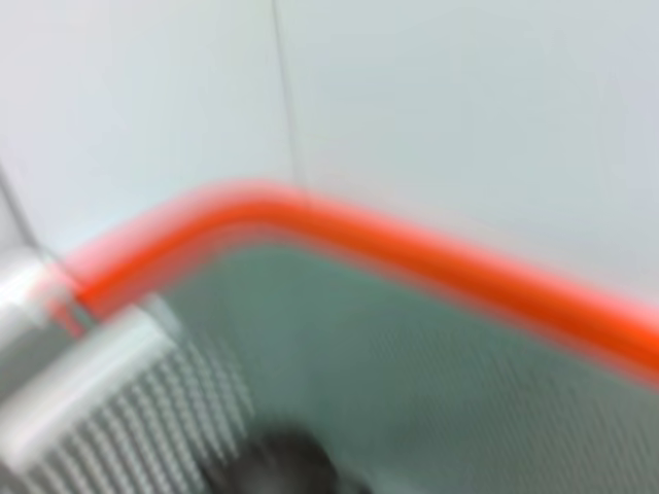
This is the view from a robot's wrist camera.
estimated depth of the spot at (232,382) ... 400 mm.
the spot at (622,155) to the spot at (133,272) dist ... 229 mm.
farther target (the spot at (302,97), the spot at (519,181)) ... The spot at (302,97).
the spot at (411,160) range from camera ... 308 mm.
